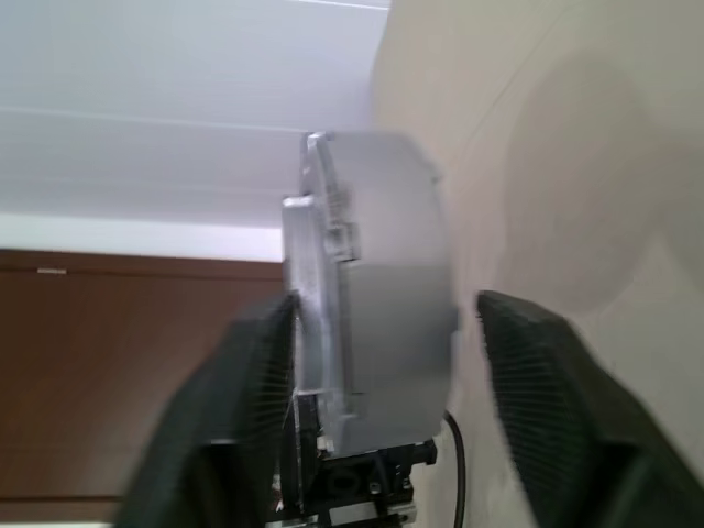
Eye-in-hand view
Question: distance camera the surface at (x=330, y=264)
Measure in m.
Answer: 0.093m.

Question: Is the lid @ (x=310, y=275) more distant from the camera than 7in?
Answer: No.

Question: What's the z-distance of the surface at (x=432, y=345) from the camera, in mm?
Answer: 96mm.

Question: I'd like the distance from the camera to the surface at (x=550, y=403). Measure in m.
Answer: 0.069m.

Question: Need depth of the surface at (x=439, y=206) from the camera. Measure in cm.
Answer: 10.4cm.

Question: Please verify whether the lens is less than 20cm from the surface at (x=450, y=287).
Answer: Yes.

